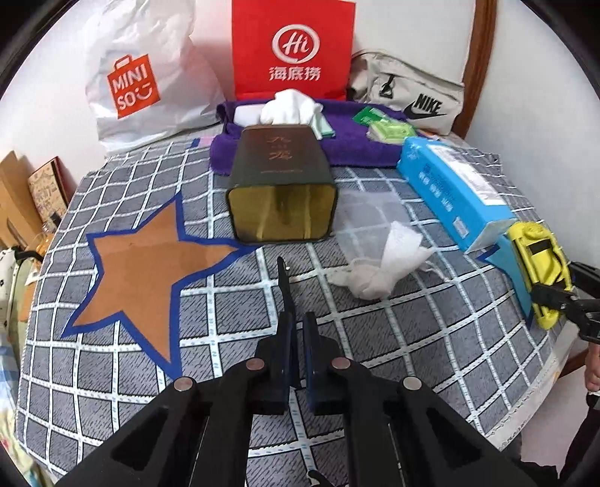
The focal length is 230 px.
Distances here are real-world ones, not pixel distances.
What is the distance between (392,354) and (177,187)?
10.86 inches

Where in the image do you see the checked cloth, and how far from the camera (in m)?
(394, 336), 0.151 m

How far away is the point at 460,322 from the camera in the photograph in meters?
0.158

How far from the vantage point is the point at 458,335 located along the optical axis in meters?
0.151

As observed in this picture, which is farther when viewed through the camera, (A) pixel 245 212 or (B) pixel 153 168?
(B) pixel 153 168

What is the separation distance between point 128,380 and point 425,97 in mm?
677

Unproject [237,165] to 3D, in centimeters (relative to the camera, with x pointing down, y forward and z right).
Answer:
(-7.4, 16.4, -4.5)

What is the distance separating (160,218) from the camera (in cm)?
20.6

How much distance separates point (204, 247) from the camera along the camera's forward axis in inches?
7.48

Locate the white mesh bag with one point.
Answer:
(378, 262)

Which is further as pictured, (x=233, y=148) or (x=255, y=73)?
(x=255, y=73)

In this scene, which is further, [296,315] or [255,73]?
[255,73]

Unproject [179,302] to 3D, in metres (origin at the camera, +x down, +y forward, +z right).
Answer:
(0.031, 0.156, -0.088)

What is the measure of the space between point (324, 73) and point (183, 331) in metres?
0.475

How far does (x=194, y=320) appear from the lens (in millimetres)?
149

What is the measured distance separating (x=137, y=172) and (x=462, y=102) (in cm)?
77.2

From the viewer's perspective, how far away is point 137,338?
0.443ft

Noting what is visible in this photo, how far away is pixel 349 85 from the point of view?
38.6 cm

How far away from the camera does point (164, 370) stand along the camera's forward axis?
0.125 m

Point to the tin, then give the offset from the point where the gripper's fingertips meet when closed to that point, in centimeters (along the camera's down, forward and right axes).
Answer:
(281, 187), offset (-8.4, 2.0, -1.0)
